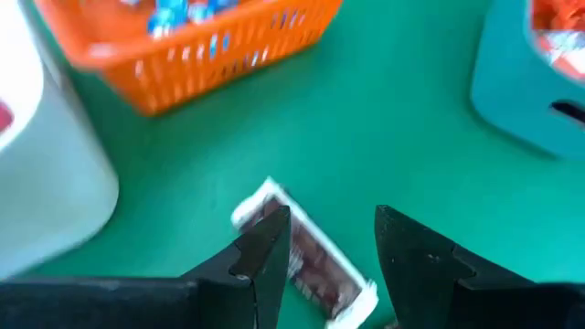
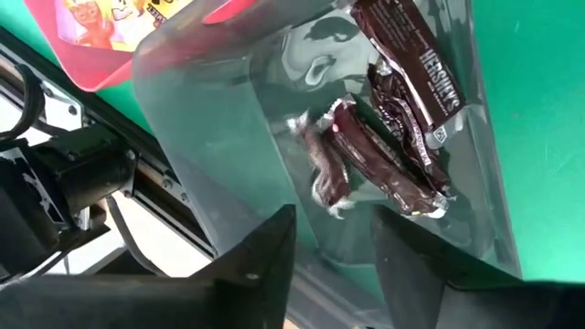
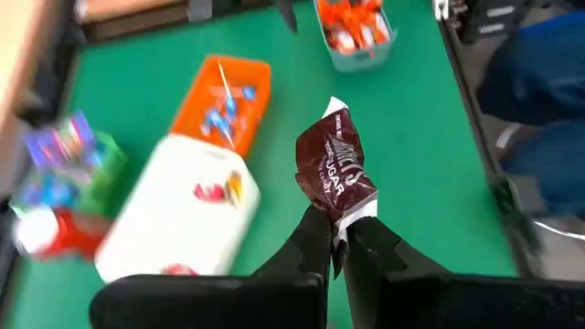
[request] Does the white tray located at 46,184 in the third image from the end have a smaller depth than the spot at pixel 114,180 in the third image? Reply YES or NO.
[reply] YES
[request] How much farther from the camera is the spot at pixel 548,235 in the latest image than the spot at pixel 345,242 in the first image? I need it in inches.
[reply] 7.1in
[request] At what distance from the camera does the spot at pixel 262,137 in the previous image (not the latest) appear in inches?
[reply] 8.4in
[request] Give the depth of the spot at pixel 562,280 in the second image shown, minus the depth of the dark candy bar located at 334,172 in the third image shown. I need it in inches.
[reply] 3.3in
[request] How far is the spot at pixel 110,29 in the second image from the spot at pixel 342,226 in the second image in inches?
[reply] 8.2in
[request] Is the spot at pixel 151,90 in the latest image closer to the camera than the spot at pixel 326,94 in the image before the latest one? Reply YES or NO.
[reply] NO
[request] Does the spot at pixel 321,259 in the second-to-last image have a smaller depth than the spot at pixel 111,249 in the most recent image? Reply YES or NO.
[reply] YES
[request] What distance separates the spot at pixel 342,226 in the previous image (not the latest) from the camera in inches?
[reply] 8.8in
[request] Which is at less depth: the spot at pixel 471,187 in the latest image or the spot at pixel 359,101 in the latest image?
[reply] The spot at pixel 471,187 in the latest image
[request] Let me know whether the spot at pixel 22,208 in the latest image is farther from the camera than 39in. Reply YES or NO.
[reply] NO
